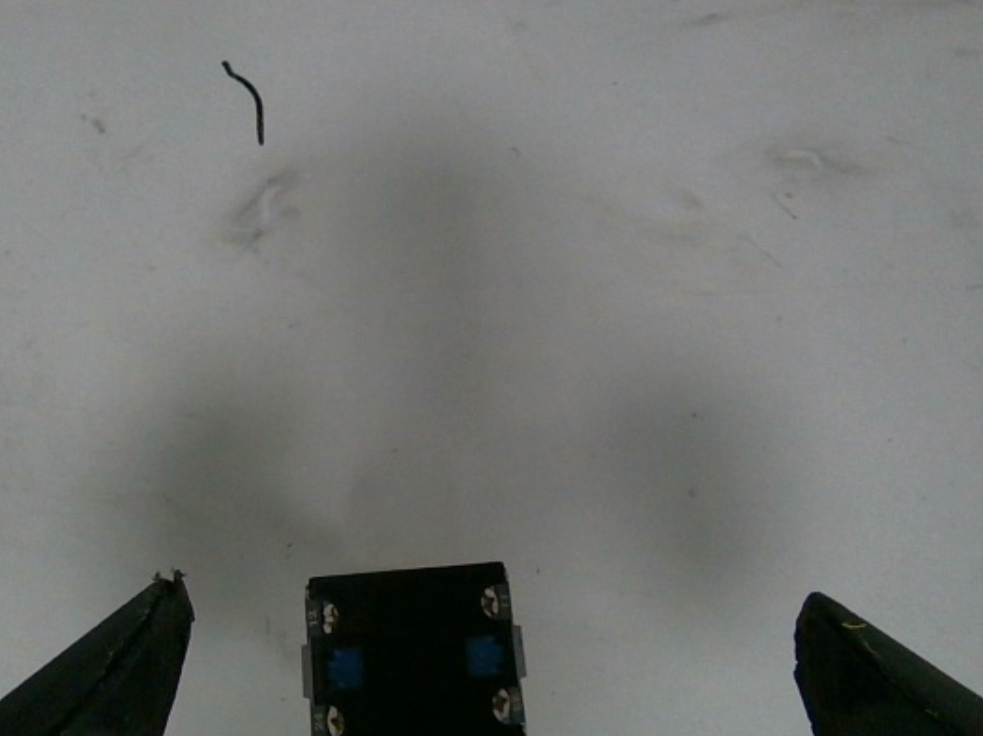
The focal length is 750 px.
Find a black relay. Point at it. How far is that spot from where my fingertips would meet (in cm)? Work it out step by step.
Where the fingertips would meet: pixel (480, 585), depth ≈ 10.2 cm
Black relay: pixel (416, 663), depth ≈ 11.6 cm
Forward = object depth − fingertip depth = 11.6 − 10.2 = 1.4 cm
Right of the fingertips ≈ -0.9 cm
Down from the fingertips ≈ 1.5 cm
Total distance = √(forward² + right² + down²) = √(1.4² + (-0.9)² + 1.5²) = 2.2 cm
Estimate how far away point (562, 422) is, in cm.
20.5
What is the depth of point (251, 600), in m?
0.19
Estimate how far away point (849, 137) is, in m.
0.24
